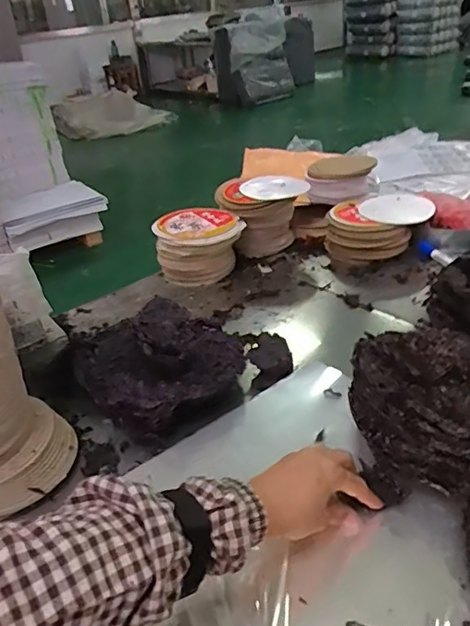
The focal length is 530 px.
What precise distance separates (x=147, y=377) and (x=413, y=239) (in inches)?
23.32

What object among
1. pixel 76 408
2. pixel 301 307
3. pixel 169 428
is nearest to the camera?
pixel 169 428

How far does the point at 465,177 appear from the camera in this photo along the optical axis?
1.260 metres

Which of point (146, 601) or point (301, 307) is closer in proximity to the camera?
point (146, 601)

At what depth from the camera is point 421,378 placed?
1.922 ft

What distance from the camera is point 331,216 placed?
3.281 ft

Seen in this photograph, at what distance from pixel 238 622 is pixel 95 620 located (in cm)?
16.6

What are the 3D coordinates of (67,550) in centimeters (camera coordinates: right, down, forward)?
(-9.9, 14.1, 31.3)

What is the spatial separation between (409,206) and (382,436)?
593 mm

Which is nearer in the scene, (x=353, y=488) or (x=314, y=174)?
(x=353, y=488)

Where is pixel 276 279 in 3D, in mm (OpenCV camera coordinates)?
(75, -62, 963)

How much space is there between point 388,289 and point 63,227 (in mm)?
1884

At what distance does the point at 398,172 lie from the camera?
133.2 centimetres

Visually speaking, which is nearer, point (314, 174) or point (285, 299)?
point (285, 299)

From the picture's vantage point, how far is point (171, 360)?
63.5 cm

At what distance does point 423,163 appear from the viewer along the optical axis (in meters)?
1.346

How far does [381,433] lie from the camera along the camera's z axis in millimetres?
537

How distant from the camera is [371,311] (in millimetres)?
854

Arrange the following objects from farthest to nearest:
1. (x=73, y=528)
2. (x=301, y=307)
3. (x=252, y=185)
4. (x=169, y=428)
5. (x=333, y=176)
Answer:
(x=333, y=176)
(x=252, y=185)
(x=301, y=307)
(x=169, y=428)
(x=73, y=528)

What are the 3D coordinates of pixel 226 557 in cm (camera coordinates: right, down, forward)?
(-0.6, 17.9, 38.7)

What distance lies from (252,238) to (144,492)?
2.336 feet

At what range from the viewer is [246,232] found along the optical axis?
3.244ft

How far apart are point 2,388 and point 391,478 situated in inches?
15.78
